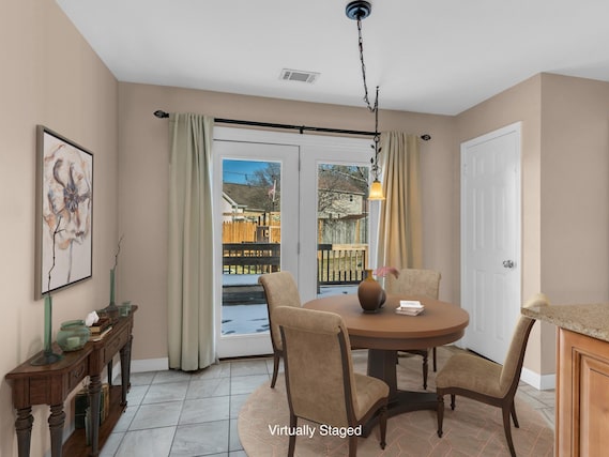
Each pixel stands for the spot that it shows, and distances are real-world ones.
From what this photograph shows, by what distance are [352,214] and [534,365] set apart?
2207mm

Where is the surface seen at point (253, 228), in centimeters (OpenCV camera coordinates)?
(-53, 0, 373)

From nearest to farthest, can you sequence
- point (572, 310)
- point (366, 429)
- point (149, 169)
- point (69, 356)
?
point (572, 310) → point (69, 356) → point (366, 429) → point (149, 169)

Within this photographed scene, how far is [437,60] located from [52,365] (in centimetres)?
325

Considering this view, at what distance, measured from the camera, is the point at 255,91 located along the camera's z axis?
3.56 meters

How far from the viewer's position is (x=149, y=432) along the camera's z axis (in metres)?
2.39

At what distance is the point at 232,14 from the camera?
2.32 meters

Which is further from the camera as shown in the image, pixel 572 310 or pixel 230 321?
pixel 230 321

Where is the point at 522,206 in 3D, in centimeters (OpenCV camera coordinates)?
(200, -20, 320)

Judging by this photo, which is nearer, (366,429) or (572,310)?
(572,310)

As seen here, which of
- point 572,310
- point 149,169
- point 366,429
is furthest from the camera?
point 149,169

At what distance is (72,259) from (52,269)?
26 centimetres

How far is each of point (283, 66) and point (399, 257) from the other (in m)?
2.26

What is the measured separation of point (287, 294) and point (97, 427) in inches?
60.0

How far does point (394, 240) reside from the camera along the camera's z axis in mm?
3894

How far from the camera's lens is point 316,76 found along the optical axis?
10.6 feet

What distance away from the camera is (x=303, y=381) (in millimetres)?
1871

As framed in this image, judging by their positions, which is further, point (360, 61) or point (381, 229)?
point (381, 229)

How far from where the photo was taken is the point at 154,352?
343 centimetres

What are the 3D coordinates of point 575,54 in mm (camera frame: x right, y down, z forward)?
(2090, -1344, 2693)

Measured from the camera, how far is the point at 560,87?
3039 mm

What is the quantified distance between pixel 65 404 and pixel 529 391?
137 inches

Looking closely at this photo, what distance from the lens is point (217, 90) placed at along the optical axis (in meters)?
3.56
